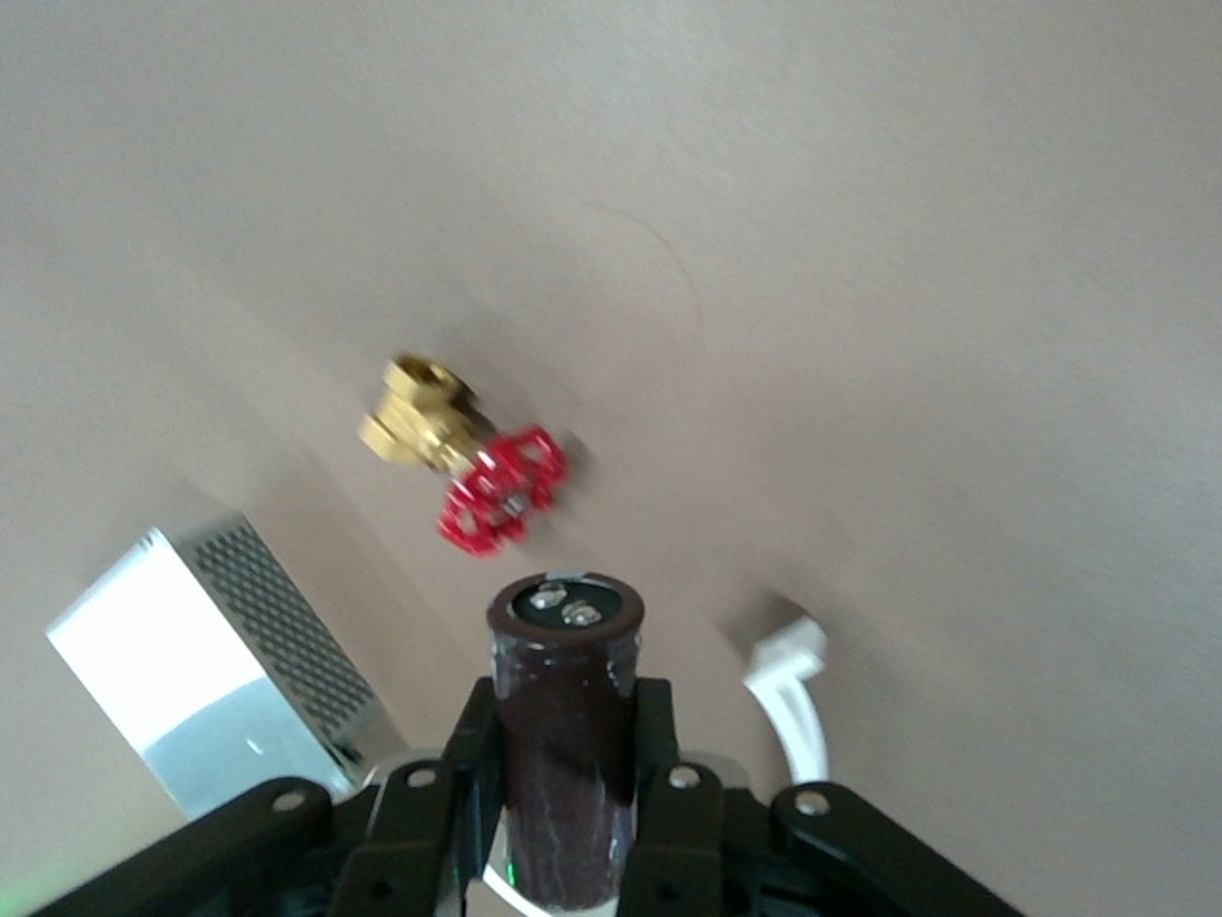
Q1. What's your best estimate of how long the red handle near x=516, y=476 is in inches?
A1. about 1.9 inches

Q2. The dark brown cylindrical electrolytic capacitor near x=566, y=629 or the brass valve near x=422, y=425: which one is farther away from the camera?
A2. the brass valve

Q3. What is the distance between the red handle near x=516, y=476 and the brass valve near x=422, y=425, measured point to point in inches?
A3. about 1.7 inches

